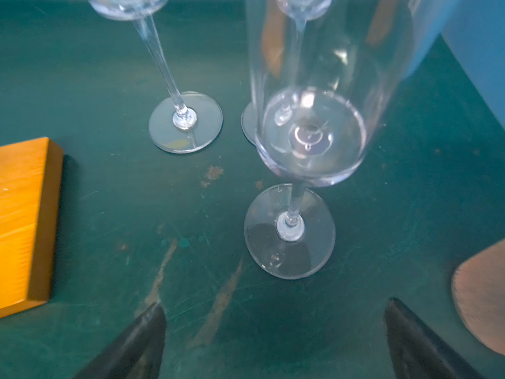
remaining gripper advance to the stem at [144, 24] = 4.3 in
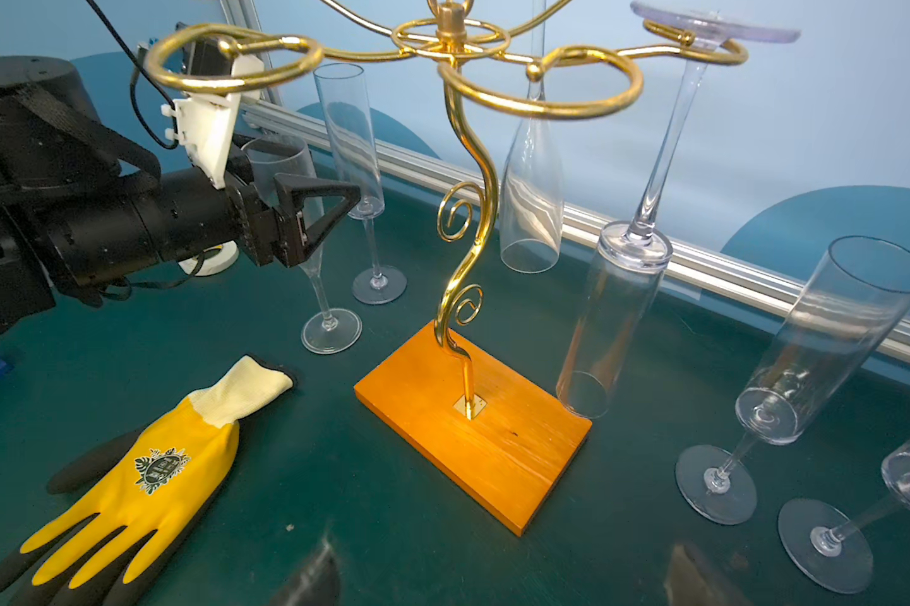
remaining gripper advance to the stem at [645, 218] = 7.4 in
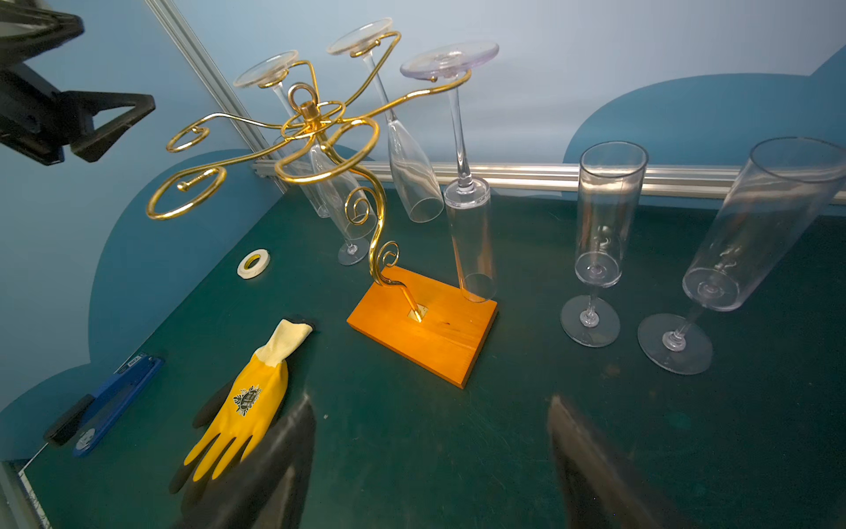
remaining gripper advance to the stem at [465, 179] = 8.4 in
